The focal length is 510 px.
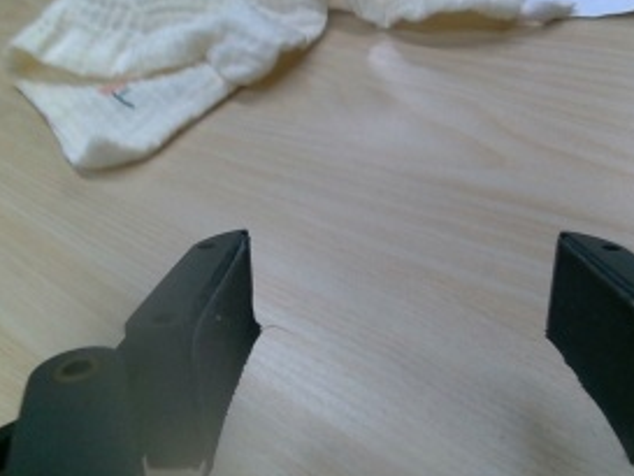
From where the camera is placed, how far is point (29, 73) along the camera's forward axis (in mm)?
261

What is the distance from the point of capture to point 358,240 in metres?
0.161

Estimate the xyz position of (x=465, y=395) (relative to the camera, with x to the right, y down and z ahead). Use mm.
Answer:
(37, 39, 123)

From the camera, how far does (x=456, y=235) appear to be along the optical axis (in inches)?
6.04

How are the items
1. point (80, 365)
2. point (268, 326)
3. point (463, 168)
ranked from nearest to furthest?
1. point (80, 365)
2. point (268, 326)
3. point (463, 168)

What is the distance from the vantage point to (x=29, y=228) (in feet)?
0.647

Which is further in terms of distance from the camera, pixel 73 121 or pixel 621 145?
pixel 73 121

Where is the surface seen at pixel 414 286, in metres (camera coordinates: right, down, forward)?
(0.029, 0.014, 0.146)

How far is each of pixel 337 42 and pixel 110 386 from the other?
0.686ft

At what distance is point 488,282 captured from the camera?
14.1cm

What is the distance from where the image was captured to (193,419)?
0.234ft

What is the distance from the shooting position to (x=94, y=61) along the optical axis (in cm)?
24.8

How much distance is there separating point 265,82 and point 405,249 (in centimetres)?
11.5

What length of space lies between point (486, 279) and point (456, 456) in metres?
0.050

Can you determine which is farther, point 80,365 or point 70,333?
point 70,333

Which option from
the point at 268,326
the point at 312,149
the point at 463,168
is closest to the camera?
the point at 268,326

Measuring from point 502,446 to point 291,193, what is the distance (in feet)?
0.347

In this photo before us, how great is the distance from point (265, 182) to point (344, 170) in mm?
29

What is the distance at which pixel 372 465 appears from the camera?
0.118 metres

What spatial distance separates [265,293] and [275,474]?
0.052 m

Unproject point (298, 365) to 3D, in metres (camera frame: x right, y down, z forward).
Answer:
(-0.005, 0.035, 0.138)

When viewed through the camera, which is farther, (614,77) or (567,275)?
(614,77)

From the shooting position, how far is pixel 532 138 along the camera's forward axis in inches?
6.81
